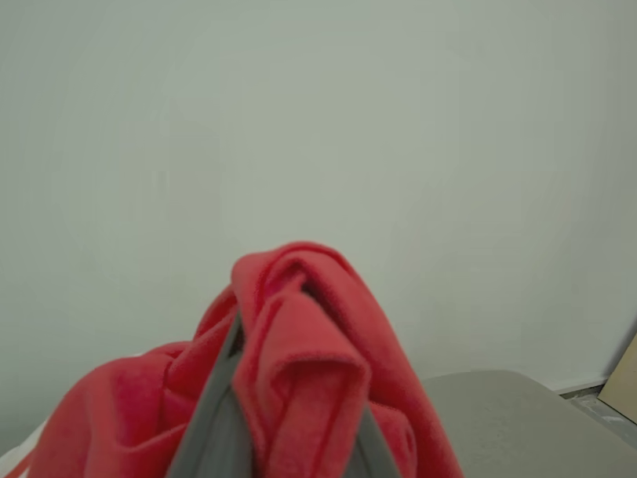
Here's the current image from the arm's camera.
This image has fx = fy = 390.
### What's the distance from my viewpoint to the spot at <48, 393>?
Approx. 0.492 meters.

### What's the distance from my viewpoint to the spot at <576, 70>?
Approx. 0.687 meters.

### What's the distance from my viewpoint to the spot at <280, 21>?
Approx. 0.453 meters.

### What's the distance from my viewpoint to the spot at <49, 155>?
Approx. 0.397 meters.

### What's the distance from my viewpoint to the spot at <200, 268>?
Approx. 0.525 meters.

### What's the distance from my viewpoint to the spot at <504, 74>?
Approx. 0.627 meters.

